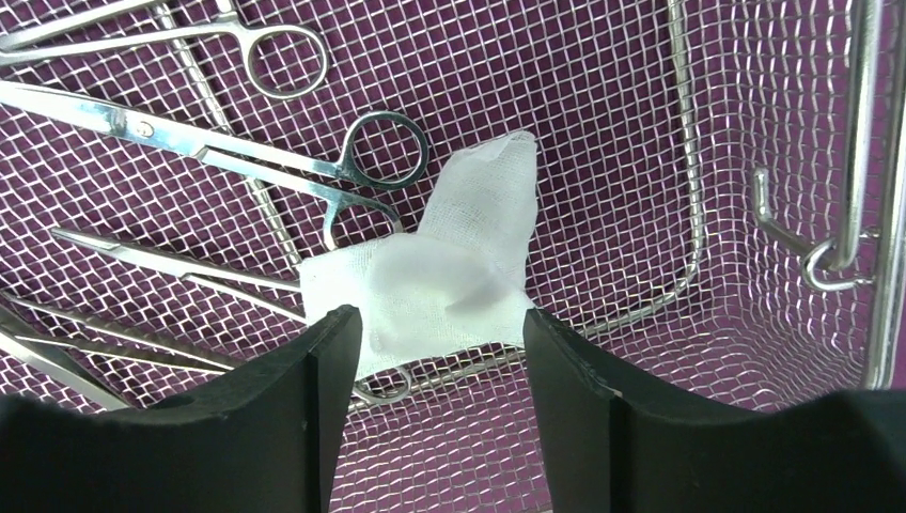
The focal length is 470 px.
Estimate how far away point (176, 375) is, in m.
0.191
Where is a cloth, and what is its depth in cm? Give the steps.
Position in the image: (432, 282)
Endpoints: (300, 283), (530, 236)
Size in pixels = sqrt((530 - 300)^2 + (283 - 236)^2) = 235 px
Physical size: about 8.7 cm
Distance = focal length * physical size / size in pixels = 470 * 8.7 / 235 = 17.4 cm
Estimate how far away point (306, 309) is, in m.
0.176
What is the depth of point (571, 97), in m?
0.157
